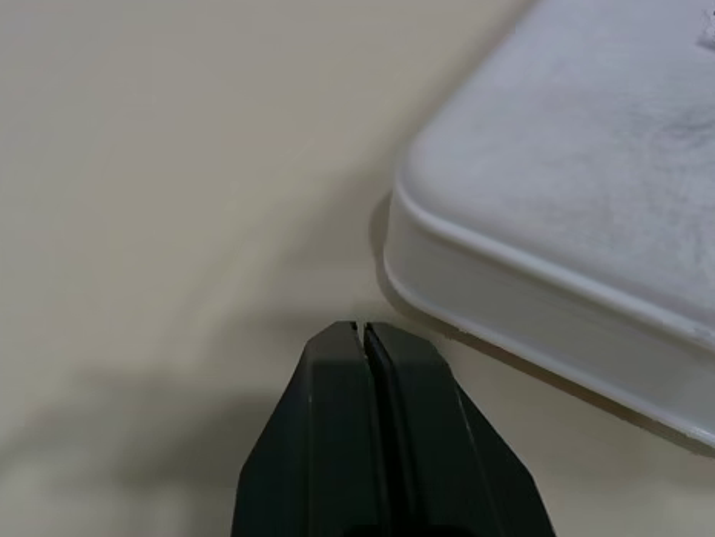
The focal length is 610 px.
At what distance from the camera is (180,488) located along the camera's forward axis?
0.323 ft

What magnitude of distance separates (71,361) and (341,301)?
0.06 metres

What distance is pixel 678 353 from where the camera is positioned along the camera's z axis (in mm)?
90

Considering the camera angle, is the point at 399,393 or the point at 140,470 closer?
the point at 399,393

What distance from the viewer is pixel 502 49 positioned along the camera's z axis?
128 mm

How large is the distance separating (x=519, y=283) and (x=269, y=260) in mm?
56

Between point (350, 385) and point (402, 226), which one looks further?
point (402, 226)

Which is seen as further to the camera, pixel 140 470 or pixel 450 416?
pixel 140 470

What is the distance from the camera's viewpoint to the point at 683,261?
0.296 ft

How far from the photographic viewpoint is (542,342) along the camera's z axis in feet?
0.34

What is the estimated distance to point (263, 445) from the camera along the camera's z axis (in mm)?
67

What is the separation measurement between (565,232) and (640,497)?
4.6 cm

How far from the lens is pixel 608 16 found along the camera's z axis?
13.6cm

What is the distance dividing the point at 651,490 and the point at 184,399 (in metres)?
0.08

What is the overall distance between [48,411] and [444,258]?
3.05 inches

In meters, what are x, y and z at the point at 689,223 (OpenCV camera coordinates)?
(0.050, -0.007, 0.095)

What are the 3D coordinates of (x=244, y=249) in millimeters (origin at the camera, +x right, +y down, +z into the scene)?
(-25, -4, 132)

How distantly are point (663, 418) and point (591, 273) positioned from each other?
3.2 cm

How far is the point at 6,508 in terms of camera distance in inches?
3.78

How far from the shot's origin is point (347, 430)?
0.07 meters

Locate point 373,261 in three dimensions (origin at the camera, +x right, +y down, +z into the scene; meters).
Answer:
(0.003, -0.001, 0.129)
